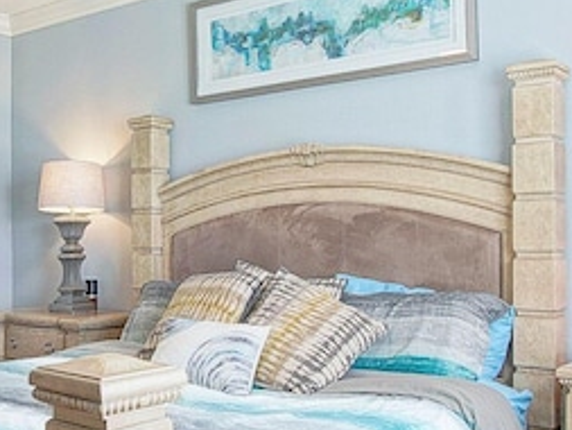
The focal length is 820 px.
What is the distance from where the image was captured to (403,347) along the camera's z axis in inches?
111

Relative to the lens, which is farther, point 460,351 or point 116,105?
point 116,105

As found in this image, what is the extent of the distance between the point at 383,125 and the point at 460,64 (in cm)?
38

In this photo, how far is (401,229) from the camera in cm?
332

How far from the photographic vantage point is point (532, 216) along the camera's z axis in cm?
300

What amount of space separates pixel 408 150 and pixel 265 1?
3.33ft

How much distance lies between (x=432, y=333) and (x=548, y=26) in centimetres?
120

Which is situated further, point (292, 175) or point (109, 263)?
point (109, 263)

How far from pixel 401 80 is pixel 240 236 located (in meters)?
0.96

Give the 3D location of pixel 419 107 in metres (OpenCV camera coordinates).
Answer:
(0.51, -0.42, 3.41)

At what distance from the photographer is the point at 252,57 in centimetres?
385

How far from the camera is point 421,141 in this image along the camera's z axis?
339 centimetres

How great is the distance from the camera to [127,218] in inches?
172

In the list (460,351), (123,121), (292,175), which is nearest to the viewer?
(460,351)

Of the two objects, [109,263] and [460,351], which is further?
[109,263]

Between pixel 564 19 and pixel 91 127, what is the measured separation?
97.9 inches

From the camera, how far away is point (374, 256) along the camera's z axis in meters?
3.36

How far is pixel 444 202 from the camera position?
3.26 m

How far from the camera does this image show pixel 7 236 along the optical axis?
193 inches

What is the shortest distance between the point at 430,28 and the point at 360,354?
4.46ft

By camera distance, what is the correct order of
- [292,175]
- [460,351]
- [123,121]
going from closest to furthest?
[460,351], [292,175], [123,121]

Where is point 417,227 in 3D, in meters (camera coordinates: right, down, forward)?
(0.49, 0.05, 3.29)

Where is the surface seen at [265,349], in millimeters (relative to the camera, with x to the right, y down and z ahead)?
(-70, 435, 2674)
